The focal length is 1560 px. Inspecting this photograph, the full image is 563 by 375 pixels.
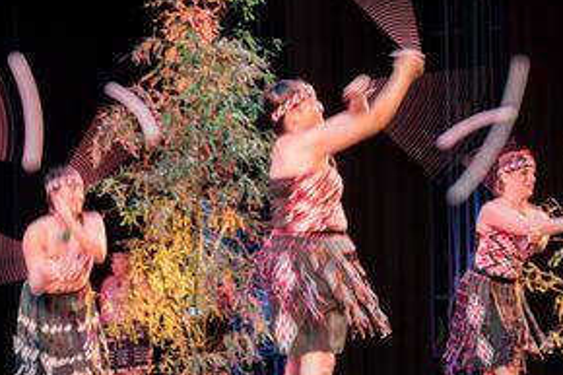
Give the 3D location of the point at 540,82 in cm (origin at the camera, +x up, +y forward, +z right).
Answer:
(68, 1022, 168)

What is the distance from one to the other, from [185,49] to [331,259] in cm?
525

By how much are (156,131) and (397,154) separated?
5.65ft

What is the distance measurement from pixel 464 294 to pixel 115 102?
4.46 m

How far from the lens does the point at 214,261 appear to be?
1068cm

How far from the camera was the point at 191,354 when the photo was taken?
10.7m

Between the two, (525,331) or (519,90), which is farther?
(519,90)

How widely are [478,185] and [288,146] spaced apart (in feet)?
19.7

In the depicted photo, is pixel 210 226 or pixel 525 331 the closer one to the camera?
pixel 525 331

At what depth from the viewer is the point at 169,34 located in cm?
1088

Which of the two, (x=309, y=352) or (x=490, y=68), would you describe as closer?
(x=309, y=352)

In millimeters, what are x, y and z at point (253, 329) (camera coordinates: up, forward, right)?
(-965, 10614, -191)

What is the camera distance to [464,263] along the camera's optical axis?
12.8 metres

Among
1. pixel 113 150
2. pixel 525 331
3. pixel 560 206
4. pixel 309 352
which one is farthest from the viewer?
pixel 113 150

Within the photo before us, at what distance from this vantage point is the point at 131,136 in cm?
1081

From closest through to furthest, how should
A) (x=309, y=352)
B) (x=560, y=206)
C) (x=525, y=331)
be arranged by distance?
(x=309, y=352), (x=525, y=331), (x=560, y=206)

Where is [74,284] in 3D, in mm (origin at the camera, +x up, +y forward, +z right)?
(-477, 7650, -1017)

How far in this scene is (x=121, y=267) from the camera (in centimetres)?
1099

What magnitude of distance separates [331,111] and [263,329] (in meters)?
1.61

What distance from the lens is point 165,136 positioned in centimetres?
1082

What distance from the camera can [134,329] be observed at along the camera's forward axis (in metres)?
10.7

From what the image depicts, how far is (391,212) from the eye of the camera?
1107cm

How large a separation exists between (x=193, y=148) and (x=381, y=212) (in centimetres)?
143
